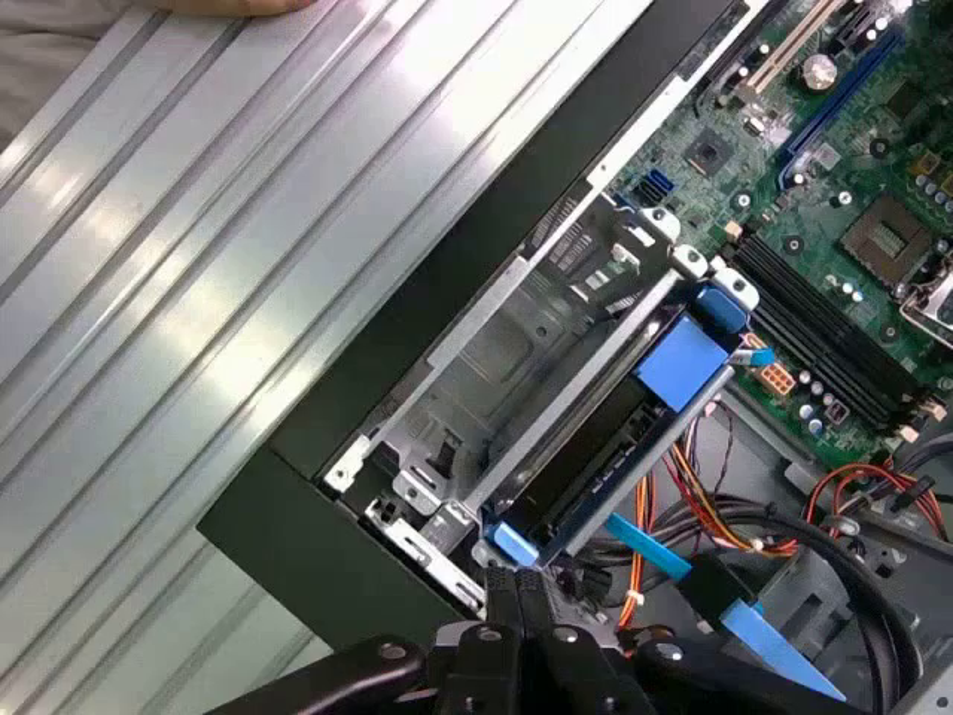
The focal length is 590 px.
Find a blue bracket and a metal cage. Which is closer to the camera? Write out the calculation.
Blue bracket: pixel (514, 541), depth: about 19.3 cm
Metal cage: pixel (492, 350), depth: about 35.3 cm
Compare the depths: 19.3 < 35.3
Closer to the camera: blue bracket
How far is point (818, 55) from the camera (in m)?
0.330
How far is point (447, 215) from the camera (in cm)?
35.6
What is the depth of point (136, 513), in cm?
36.1
